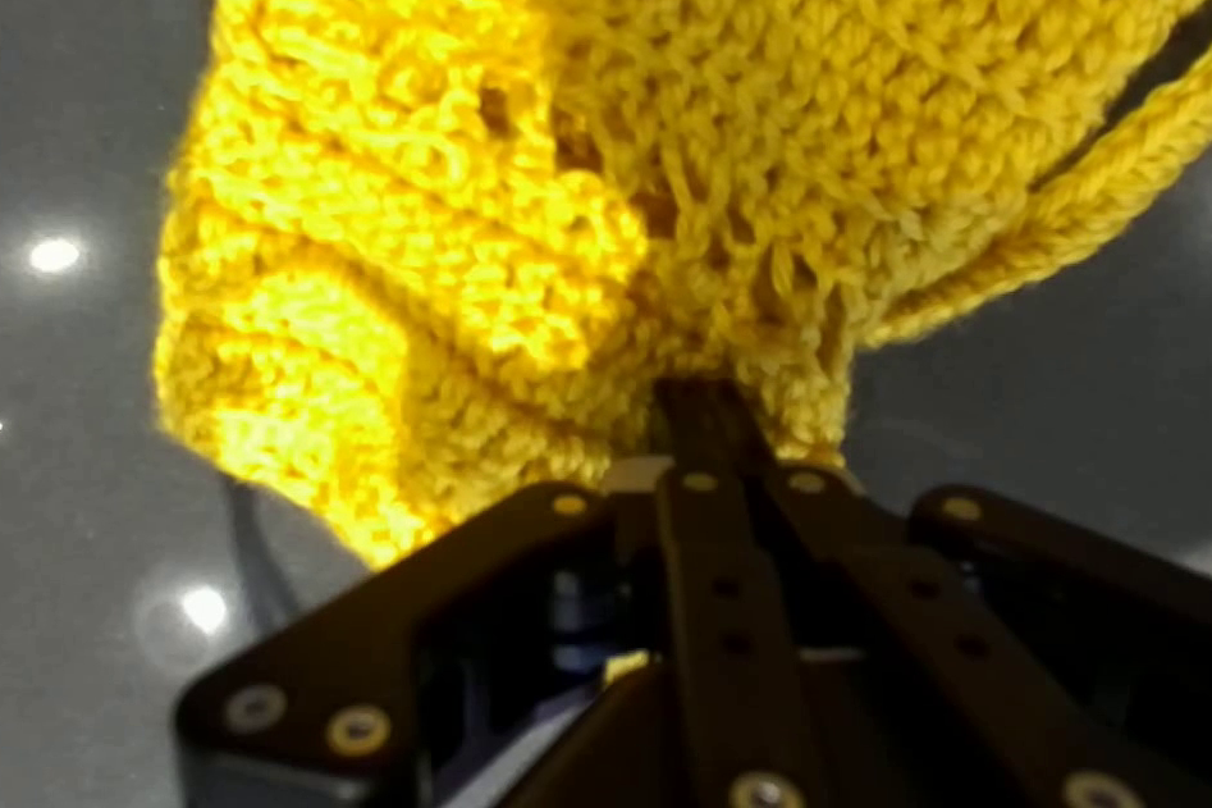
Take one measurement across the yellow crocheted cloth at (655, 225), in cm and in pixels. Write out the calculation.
Actual size ≈ 17.0 cm
Opposite edges: (167, 225), (1124, 225)
Size in pixels = 1124 − 167 = 957 px
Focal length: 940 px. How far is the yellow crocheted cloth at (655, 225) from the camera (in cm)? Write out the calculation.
Depth = focal length × actual size ÷ size in pixels = 940 × 17.0 ÷ 957 = 16.7 cm
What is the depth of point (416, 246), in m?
0.17
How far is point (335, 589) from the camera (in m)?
0.23
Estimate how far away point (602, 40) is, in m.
0.15
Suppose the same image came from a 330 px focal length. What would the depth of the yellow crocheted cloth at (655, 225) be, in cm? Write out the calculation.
Depth = focal length × actual size ÷ size in pixels = 330 × 17.0 ÷ 957 = 5.9 cm
